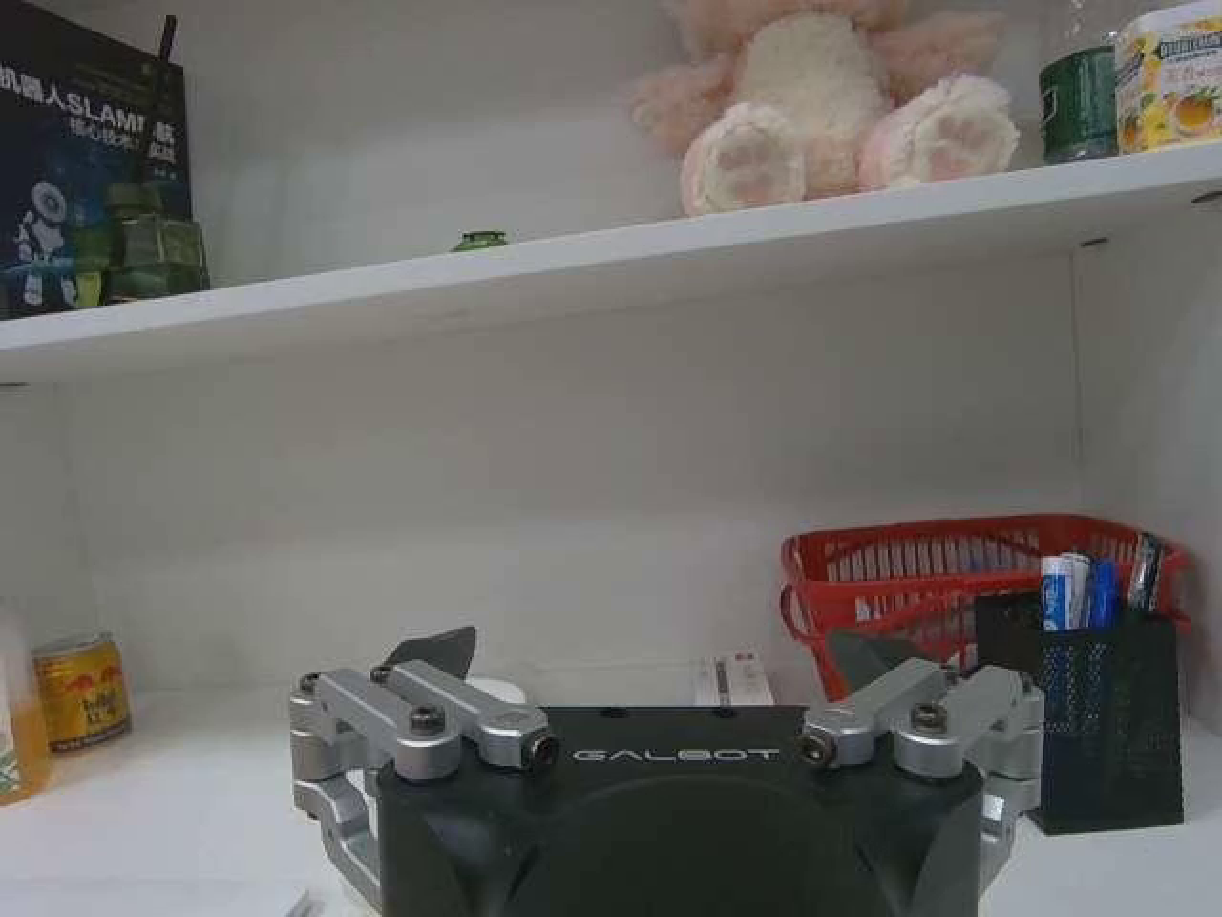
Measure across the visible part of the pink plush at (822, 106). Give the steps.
True size ~ 23.5 cm
Edge pixels: (634, 106), (1007, 106)
Size in the image = 1007 - 634 = 373 px
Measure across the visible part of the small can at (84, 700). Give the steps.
True size ~ 9.3 cm
Edge pixels: (73, 637), (93, 744)
Size in the image = sqrt((93 - 73)**2 + (744 - 637)**2) = 109 px
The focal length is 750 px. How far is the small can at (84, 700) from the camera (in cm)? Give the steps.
Distance = focal length * true size / size in the image = 750 * 9.3 / 109 = 64.0 cm
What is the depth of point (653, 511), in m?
0.68
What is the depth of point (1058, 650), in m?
0.38
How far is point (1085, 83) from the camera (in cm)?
45.8
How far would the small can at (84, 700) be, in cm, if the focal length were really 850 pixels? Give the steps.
Distance = focal length * true size / size in the image = 850 * 9.3 / 109 = 72.5 cm
